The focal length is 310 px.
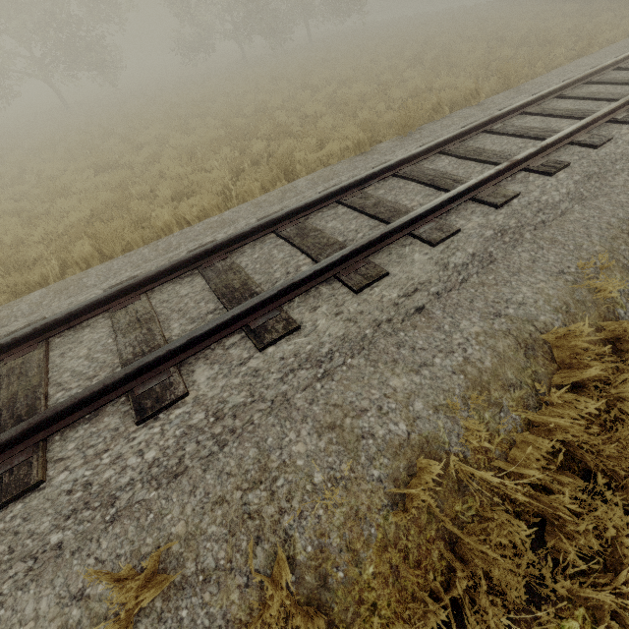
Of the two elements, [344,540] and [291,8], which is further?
[291,8]

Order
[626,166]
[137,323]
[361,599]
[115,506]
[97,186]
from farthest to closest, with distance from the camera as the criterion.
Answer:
[97,186], [626,166], [137,323], [115,506], [361,599]

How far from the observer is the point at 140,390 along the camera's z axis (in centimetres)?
294

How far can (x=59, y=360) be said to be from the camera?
3.54 meters

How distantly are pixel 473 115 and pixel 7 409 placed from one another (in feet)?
32.9

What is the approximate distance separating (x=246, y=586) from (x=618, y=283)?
4.11 meters

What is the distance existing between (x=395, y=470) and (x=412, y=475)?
0.13m

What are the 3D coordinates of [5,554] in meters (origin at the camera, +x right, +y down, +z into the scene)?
(-2.19, 1.70, 2.23)

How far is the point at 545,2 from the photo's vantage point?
21.9 meters

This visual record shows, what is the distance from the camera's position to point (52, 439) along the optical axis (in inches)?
110

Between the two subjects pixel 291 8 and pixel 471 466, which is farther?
pixel 291 8

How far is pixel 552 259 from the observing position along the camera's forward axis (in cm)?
358

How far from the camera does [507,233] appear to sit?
3926 millimetres

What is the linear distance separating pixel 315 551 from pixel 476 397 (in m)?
1.72

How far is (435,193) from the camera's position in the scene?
15.9ft

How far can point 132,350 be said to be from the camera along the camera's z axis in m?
3.37

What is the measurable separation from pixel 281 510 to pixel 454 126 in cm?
809

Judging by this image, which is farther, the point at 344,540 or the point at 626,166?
the point at 626,166

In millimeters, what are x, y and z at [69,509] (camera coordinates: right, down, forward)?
(-1847, 1470, 2369)

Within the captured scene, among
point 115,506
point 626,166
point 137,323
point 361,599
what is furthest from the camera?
point 626,166

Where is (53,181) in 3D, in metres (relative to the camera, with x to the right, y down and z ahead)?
(-8.06, -4.12, 9.72)

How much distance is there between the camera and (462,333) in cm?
305
